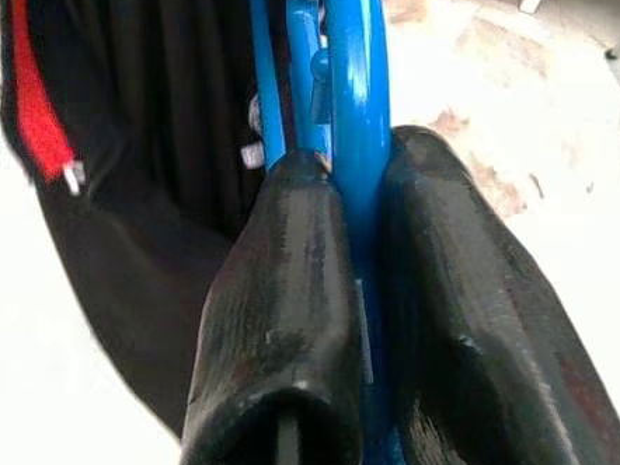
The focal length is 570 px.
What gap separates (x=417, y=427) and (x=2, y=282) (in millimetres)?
980

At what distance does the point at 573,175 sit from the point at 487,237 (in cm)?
131.2

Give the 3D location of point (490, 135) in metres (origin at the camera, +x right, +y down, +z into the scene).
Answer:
(0.400, -0.219, 1.282)

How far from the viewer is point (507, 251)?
0.065 m

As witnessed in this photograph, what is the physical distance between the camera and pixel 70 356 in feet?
2.816

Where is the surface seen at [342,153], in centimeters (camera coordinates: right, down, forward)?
(0.4, -1.1, 7.8)

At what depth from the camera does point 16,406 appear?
807 millimetres

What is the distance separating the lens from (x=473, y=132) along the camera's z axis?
1275mm

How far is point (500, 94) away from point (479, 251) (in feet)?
4.627

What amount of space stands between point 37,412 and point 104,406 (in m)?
0.094

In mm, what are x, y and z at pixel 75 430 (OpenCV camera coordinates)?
(-333, 280, 806)

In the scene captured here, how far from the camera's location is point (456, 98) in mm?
1329

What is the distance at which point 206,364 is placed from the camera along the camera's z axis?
0.208ft

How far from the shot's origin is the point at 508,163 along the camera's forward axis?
1241 millimetres

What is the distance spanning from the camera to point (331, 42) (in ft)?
0.259

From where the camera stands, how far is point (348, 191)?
0.078 meters
